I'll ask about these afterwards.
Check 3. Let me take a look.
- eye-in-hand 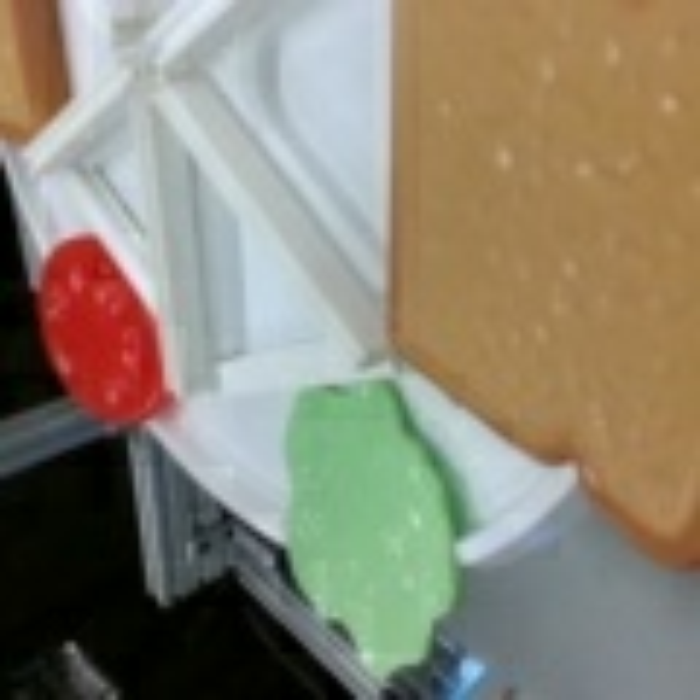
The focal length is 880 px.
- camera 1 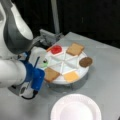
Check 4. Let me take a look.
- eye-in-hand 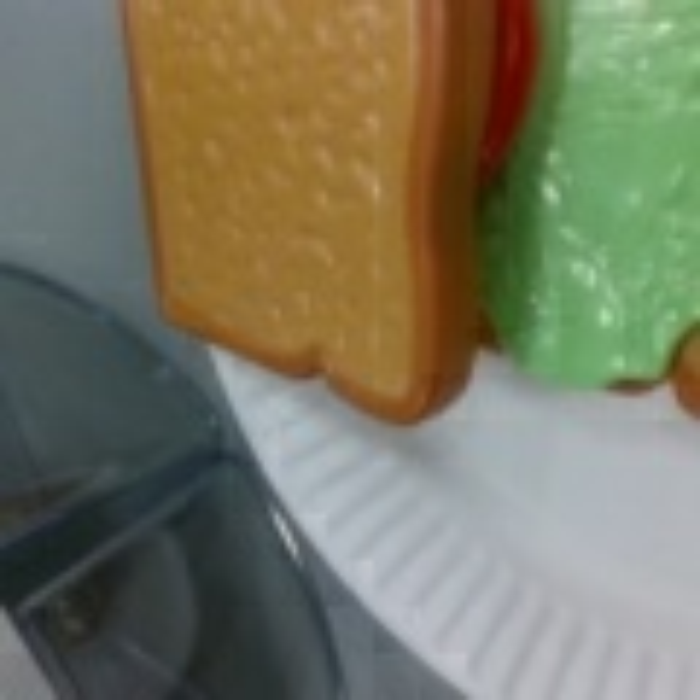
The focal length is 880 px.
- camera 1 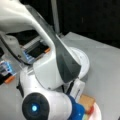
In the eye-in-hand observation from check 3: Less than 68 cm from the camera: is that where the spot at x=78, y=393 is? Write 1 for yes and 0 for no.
1

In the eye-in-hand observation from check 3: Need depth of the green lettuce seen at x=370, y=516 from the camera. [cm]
The depth is 21.4 cm.

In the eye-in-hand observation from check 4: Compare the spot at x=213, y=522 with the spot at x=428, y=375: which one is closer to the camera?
The spot at x=428, y=375 is closest.

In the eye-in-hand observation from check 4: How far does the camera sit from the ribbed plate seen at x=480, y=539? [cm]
The camera is 20.0 cm from the ribbed plate seen at x=480, y=539.

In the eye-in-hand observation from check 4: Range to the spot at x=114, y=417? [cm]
Roughly 26.8 cm from the viewpoint.

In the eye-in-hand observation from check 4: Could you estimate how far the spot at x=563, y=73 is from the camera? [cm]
The camera is 14.0 cm from the spot at x=563, y=73.

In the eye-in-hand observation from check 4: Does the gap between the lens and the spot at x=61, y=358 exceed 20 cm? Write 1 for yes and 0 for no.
1

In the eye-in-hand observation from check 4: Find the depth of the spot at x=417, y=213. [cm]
Somewhere near 13.7 cm.

